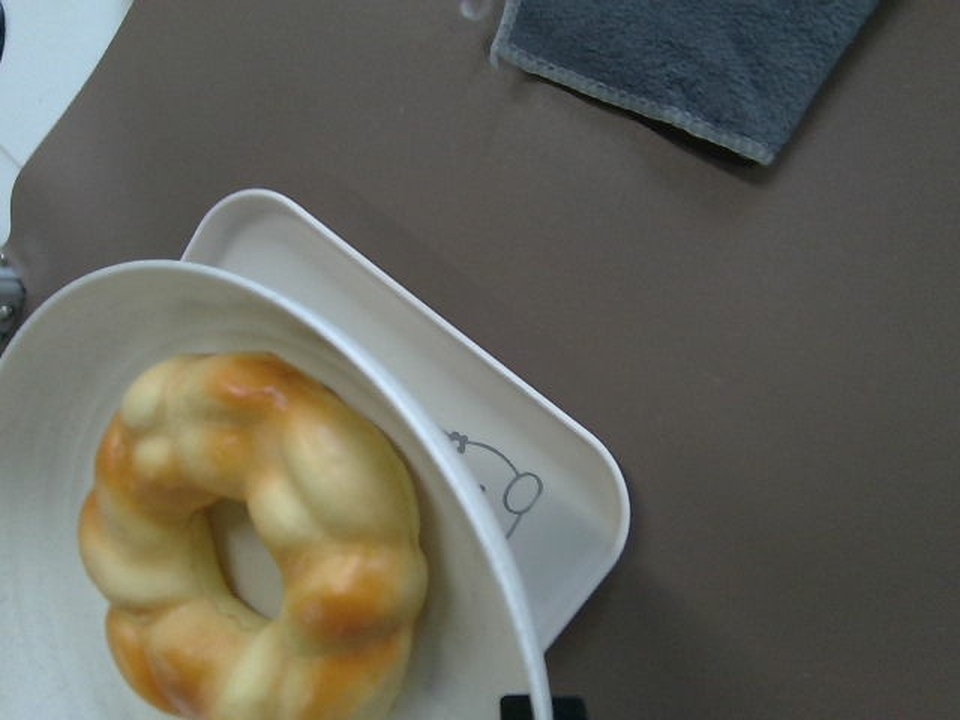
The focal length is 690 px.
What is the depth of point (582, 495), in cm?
27.4
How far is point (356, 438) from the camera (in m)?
0.166
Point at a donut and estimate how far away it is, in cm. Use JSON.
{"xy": [234, 426], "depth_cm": 16.9}
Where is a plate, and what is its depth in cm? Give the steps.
Location: (551, 480)
Edge pixels: (244, 191), (601, 578)
Apparent size = √((601 − 244)² + (578 − 191)²) = 527 px
True size ≈ 22.5 cm
Distance = focal length × true size / apparent size = 690 × 22.5 / 527 = 29.5 cm
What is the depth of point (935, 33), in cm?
22.7
